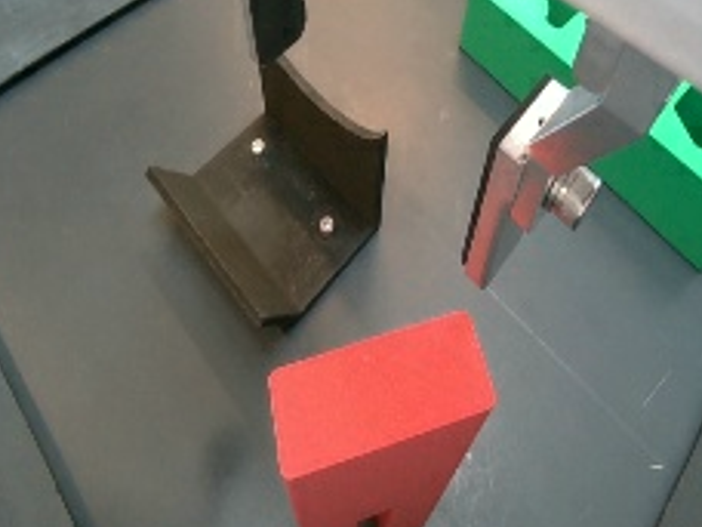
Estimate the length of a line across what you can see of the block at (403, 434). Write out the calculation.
True span ≈ 6.2 cm
Endpoints: (281, 475), (494, 404)
Span in the image = sqrt((494 - 281)^2 + (475 - 404)^2) = 225 px
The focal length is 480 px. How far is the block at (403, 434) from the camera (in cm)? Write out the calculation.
Depth = focal length * true span / span in the image = 480 * 6.2 / 225 = 13.2 cm
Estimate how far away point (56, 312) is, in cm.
31.5
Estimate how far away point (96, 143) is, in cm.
37.8
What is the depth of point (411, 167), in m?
0.369
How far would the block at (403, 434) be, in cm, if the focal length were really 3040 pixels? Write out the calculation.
Depth = focal length * true span / span in the image = 3040 * 6.2 / 225 = 83.8 cm
